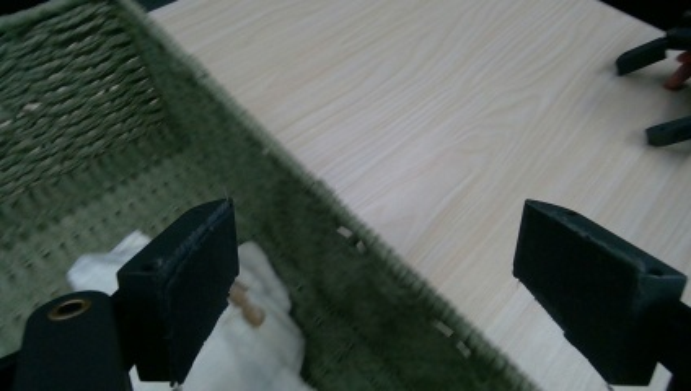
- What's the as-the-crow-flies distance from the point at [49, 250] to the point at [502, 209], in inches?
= 13.2
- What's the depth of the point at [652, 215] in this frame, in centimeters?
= 28.6
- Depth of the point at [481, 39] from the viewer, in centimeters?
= 39.3
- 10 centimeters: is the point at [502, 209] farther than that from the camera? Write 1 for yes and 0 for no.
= 1
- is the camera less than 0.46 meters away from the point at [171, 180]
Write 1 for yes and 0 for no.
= 1
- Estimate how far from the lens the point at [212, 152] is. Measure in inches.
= 9.3
